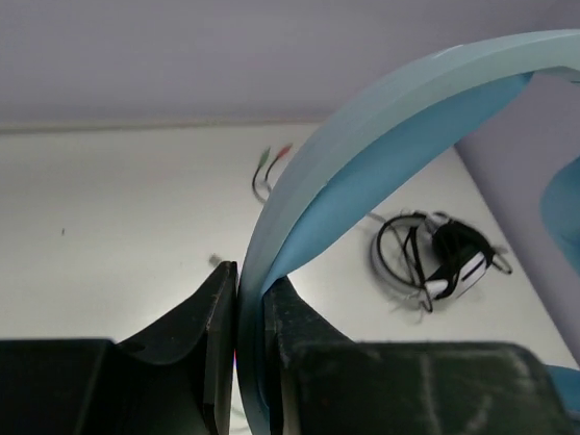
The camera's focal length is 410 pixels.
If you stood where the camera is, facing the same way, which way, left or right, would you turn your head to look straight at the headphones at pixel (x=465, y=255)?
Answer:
right
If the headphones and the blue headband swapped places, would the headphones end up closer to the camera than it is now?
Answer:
yes
